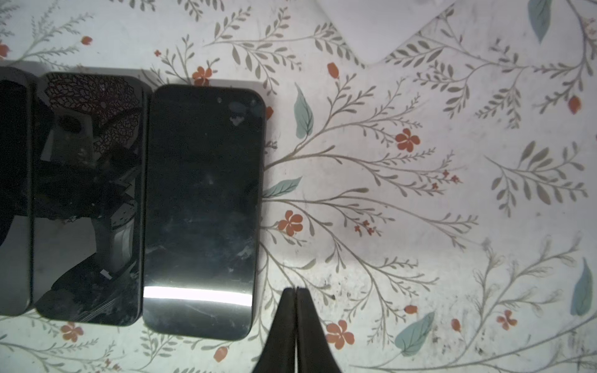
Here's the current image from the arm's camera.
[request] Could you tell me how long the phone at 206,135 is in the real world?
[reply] 145 mm
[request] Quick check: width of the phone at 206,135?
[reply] 70 mm
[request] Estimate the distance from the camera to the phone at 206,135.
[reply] 126 mm
